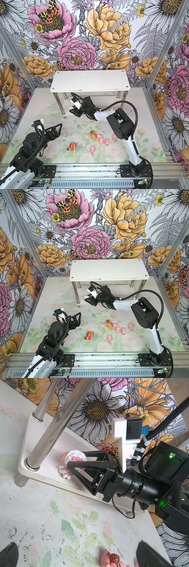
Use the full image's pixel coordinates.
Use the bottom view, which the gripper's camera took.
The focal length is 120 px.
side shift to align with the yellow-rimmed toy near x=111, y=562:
8.1 cm right
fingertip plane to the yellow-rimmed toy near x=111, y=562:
11.7 cm
